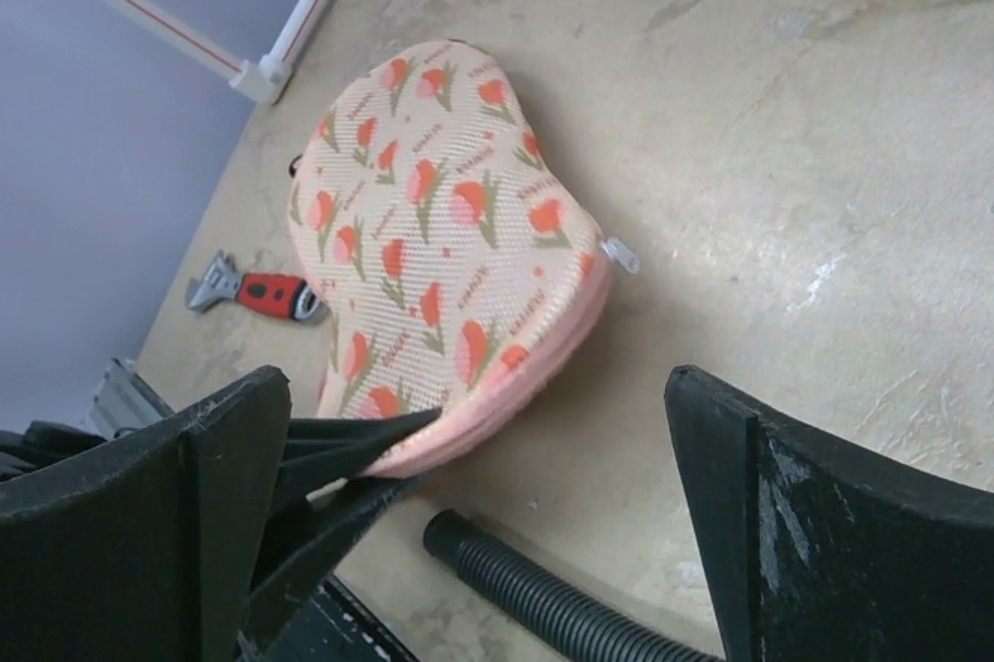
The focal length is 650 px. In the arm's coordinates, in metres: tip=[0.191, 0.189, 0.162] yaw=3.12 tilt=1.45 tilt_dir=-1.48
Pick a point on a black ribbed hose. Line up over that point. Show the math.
Black ribbed hose: pixel (589, 632)
Spot straight below the gripper: (744, 496)
Gap right in the image ≈ -0.061 m
Gap up in the image ≈ -0.045 m
Image right, in the arm's axes = (cos(yaw), sin(yaw)) = (cos(3.12), sin(3.12)) = (-1.000, 0.022)
Image up, in the arm's axes = (-sin(yaw), cos(yaw)) = (-0.022, -1.000)
Move = gap right × image right + gap up × image up = -0.061 × (-1.000, 0.022) + (-0.045) × (-0.022, -1.000) = (0.062, 0.044) m
Goal = tip + move = (0.191, 0.189) + (0.062, 0.044) = (0.253, 0.233) m
Length of the move = √(0.062² + 0.044²) = 0.076 m
Lined up already (within 0.02 m)? 0.076 ≥ 0.02, so no
